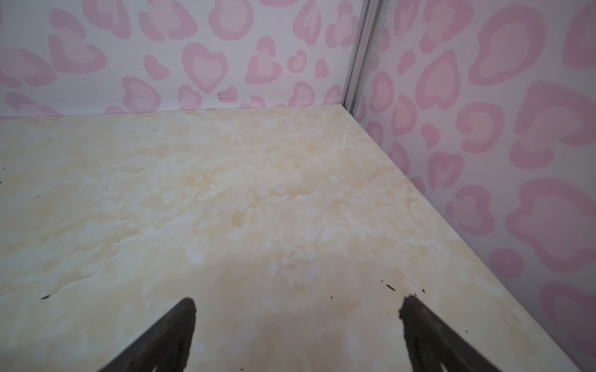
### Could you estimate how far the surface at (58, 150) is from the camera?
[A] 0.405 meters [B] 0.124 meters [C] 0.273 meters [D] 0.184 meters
C

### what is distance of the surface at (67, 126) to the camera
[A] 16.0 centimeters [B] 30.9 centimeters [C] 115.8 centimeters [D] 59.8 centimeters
B

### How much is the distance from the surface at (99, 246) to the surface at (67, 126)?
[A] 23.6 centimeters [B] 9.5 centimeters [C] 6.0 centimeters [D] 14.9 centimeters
A

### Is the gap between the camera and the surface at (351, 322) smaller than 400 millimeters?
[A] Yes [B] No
A

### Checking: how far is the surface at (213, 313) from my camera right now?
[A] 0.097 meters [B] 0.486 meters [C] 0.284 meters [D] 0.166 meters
D

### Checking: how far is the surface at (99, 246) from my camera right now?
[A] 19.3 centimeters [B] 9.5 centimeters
A

